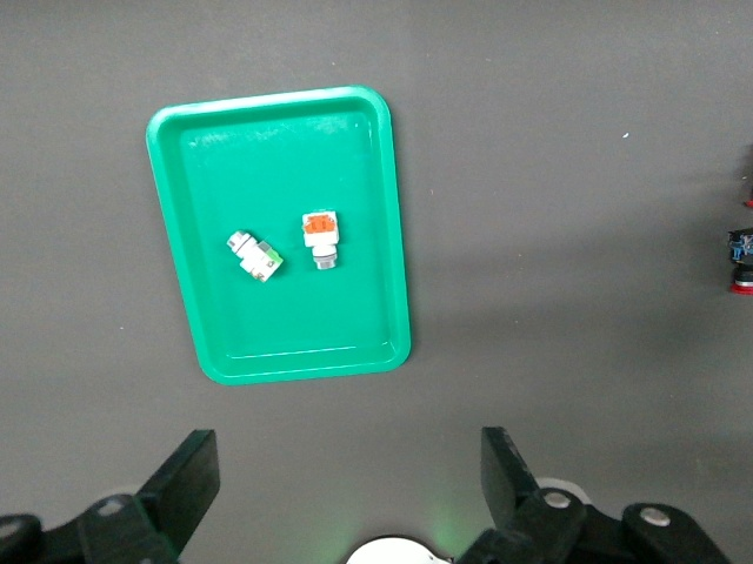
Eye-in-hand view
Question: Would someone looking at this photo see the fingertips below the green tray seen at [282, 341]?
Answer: yes

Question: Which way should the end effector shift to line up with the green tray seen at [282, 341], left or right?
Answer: left

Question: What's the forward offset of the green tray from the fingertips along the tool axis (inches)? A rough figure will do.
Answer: 16

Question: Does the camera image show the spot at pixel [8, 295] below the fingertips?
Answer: no

